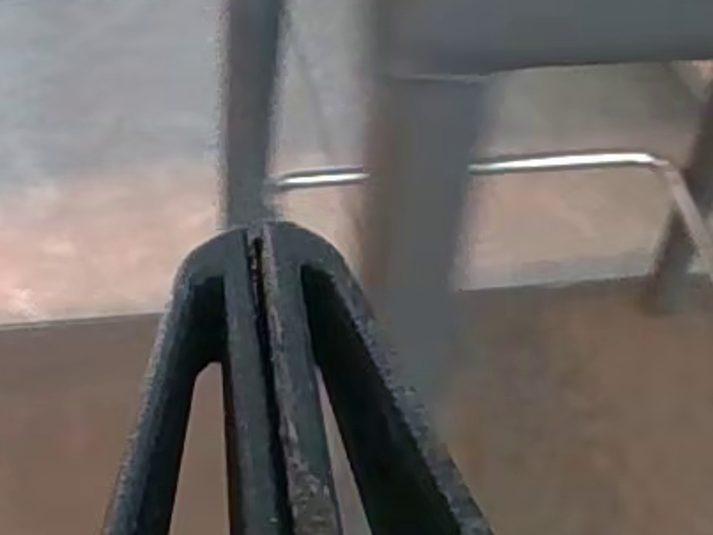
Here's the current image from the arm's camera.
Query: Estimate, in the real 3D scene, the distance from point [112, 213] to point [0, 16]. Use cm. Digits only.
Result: 43.0
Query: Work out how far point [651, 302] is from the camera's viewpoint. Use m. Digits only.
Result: 1.124
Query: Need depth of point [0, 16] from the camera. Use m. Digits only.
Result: 1.430
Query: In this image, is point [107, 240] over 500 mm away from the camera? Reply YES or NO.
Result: YES.
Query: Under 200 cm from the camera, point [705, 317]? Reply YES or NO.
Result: YES.
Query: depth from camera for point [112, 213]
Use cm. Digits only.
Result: 116.3
